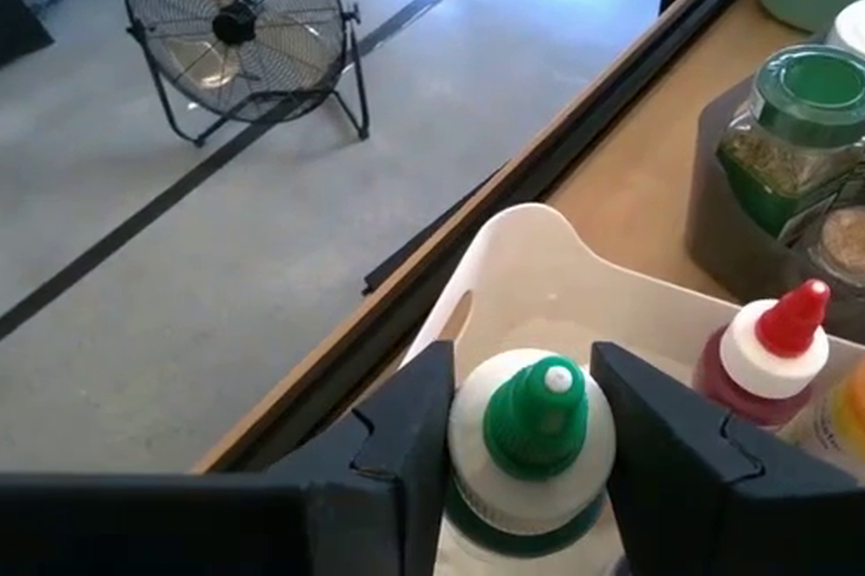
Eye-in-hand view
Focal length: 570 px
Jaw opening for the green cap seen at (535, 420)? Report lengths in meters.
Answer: 0.015 m
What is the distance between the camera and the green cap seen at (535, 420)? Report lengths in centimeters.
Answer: 7.4 cm
